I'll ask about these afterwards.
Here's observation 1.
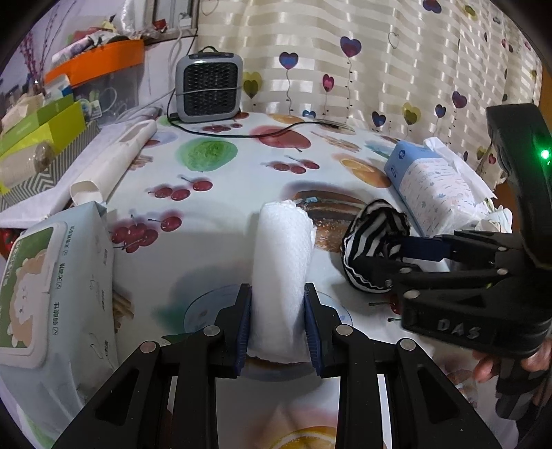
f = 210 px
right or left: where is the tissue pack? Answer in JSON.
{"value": "right"}
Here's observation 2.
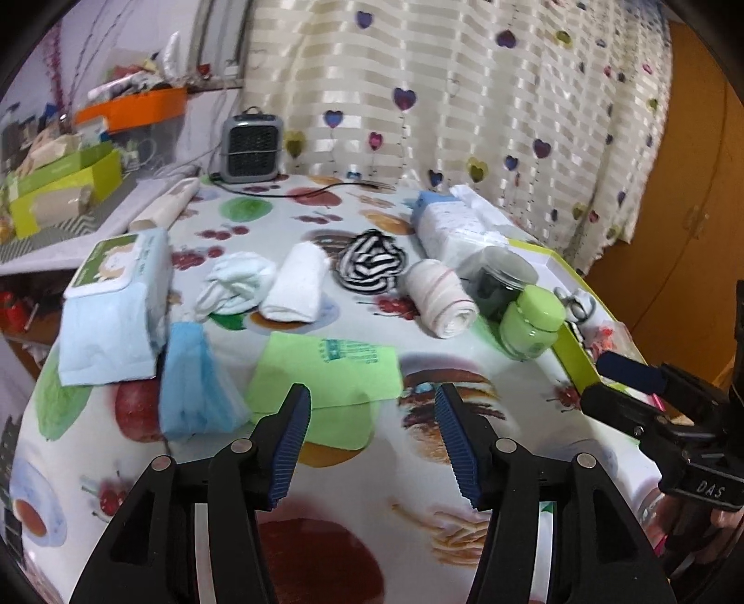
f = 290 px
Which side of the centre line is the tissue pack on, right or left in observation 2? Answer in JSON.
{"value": "left"}
